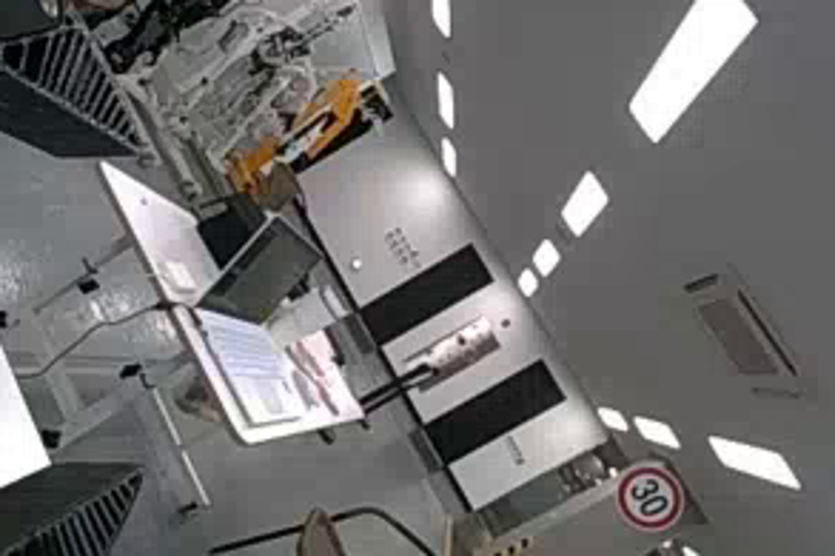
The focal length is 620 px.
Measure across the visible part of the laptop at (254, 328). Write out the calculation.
Real size ≈ 34.2 cm
Edges: (246, 417), (264, 226)
Size in pixels = √((264 - 246)² + (417 - 226)²) = 192 px
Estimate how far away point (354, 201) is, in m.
8.741
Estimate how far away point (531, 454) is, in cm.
930.8
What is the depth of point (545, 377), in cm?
929.1
